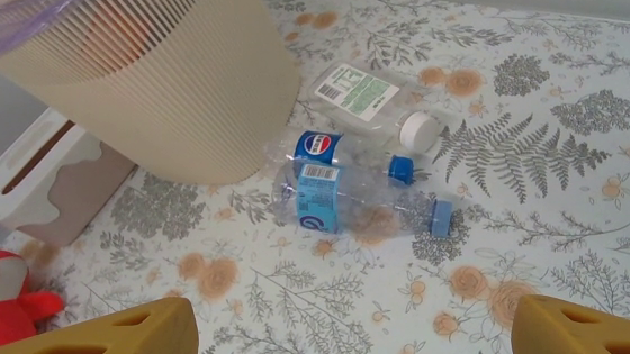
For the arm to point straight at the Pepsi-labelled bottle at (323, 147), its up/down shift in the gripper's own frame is 4 inches down.
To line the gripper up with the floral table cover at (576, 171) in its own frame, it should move 8 inches right and 4 inches down.
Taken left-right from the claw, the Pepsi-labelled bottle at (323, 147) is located 1 inch left.
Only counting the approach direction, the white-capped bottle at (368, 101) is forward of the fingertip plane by 15 inches.
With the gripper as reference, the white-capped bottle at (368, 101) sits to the right.
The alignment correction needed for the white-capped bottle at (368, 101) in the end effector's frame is 1 inch right and 3 inches down.
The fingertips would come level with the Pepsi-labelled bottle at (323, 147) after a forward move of 13 inches.
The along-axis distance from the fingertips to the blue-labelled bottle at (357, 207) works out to 11 inches.
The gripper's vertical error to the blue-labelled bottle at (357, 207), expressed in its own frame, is 6 inches down.
